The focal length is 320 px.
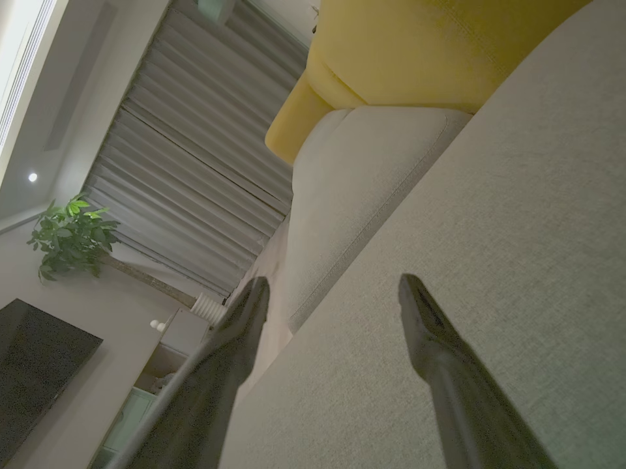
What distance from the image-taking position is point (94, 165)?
3.632m

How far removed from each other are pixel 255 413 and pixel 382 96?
1.058 metres

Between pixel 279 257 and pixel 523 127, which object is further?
pixel 279 257

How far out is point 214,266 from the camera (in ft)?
13.228

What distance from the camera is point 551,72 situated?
29.6 centimetres

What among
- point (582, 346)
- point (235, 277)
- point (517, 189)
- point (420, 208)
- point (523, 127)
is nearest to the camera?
point (582, 346)

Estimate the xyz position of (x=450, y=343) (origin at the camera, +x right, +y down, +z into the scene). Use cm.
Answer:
(3.5, 2.8, 7.7)

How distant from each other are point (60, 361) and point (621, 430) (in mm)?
3044

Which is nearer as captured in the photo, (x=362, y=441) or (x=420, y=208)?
(x=362, y=441)

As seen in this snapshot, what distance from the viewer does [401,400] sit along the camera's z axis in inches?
8.12

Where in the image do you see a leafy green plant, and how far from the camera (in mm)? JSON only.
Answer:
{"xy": [72, 235], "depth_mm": 3024}

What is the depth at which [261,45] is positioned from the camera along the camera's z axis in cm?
329.7

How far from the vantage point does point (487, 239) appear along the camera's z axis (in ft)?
0.749

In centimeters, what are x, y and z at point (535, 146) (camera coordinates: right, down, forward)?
(17.5, -7.0, 24.8)

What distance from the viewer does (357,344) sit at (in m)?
0.289

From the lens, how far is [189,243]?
3.940 metres

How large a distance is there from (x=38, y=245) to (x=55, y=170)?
37.28 inches

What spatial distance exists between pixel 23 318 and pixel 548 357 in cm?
327.1
